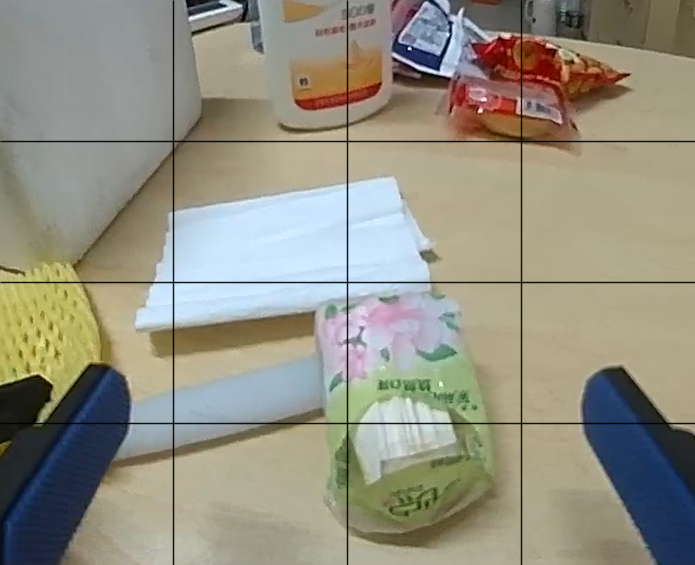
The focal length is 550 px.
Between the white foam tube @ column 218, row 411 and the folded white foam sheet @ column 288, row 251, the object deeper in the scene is the folded white foam sheet.
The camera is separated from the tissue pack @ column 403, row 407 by 0.15 m.
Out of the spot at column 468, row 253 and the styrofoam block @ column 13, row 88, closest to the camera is the styrofoam block @ column 13, row 88.
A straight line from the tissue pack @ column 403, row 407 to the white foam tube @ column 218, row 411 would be 0.07 m long.
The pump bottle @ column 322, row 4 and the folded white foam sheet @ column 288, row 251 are 0.14 m apart.
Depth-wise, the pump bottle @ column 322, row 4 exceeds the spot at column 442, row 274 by 0.04 m.
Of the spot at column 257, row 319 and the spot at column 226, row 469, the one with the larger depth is the spot at column 257, row 319.
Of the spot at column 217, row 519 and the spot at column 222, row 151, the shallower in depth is the spot at column 217, row 519.
